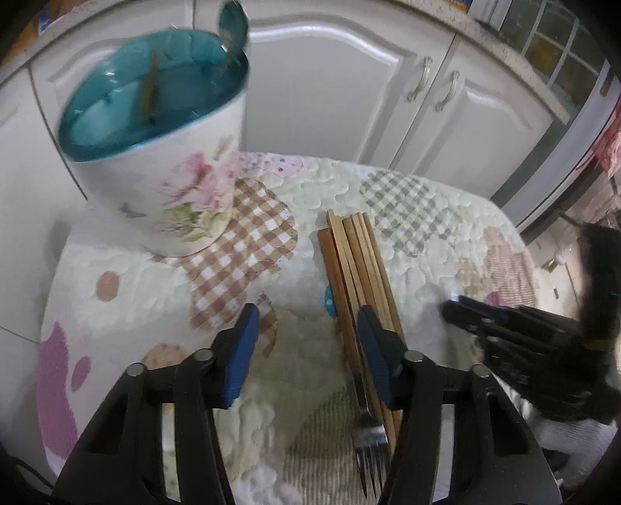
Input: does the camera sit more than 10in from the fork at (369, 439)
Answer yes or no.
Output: no
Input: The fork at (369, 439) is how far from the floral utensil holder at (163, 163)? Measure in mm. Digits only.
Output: 200
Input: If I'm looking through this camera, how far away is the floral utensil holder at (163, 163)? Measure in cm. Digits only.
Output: 8.6
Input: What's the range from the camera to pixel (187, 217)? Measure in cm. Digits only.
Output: 13.0
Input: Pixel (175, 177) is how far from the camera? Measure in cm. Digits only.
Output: 9.7
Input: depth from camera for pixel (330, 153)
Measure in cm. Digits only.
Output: 50.7
